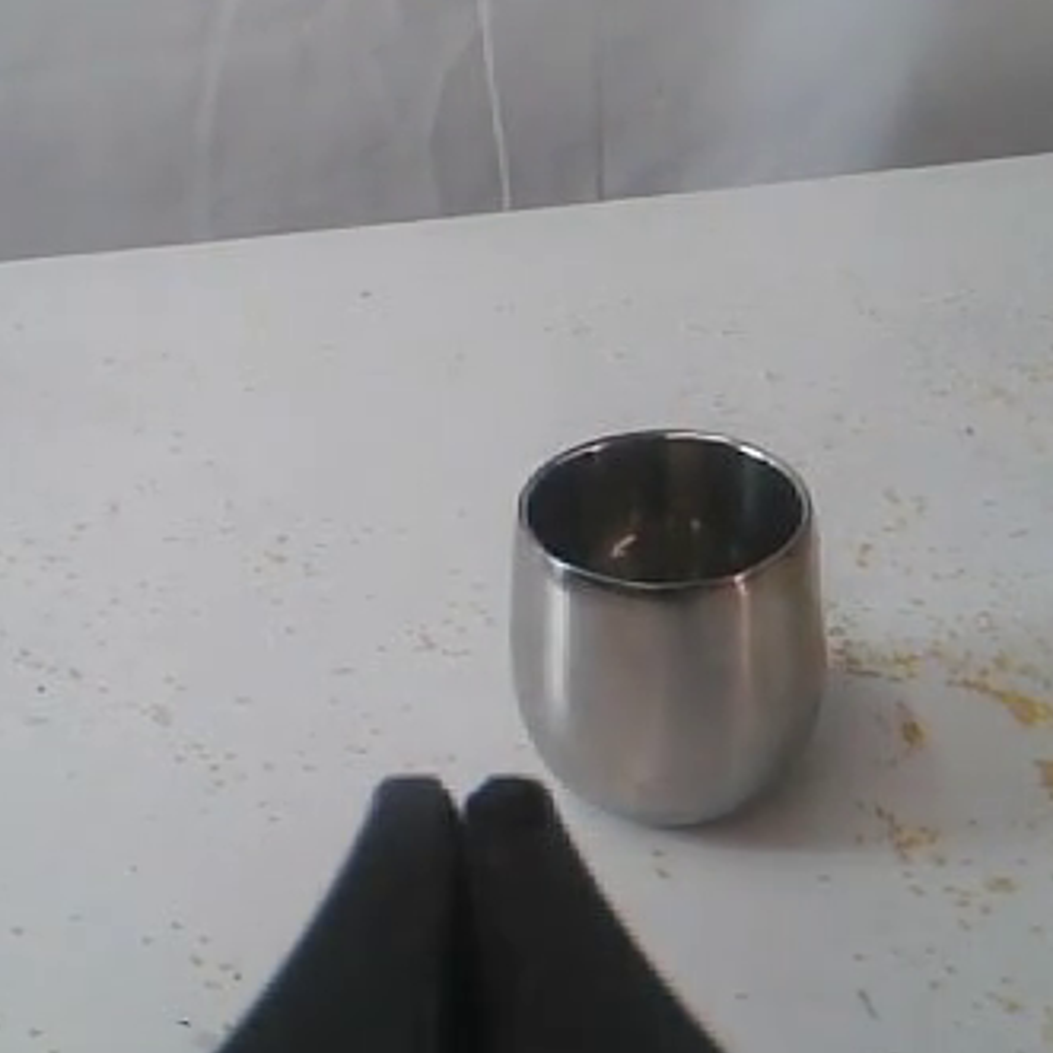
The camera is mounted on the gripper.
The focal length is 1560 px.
Question: how wide is the small steel cup @ (666, 545), more than 5 cm? (Y/N)
Answer: Y

Question: Looking at this photo, what's the depth of the small steel cup @ (666, 545), in centimeters?
Answer: It's about 39.1 cm away.

